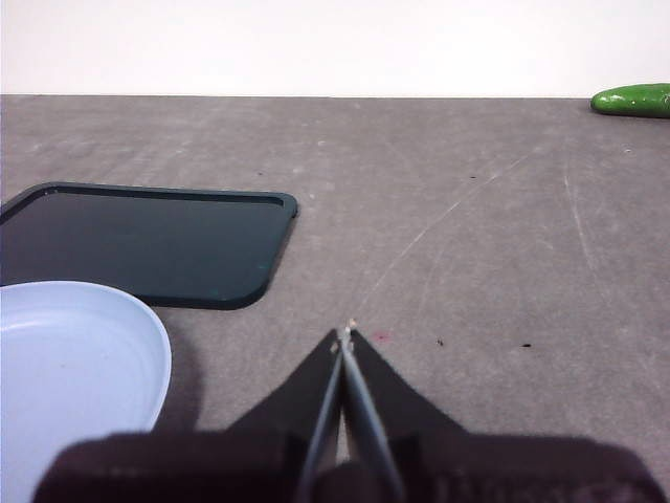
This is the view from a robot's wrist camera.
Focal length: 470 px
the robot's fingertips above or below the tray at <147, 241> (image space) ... Below.
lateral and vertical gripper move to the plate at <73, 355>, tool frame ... Left 16.6 cm; down 9.3 cm.
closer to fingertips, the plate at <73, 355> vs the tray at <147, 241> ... The plate.
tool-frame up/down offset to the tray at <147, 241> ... Down 6.2 cm.
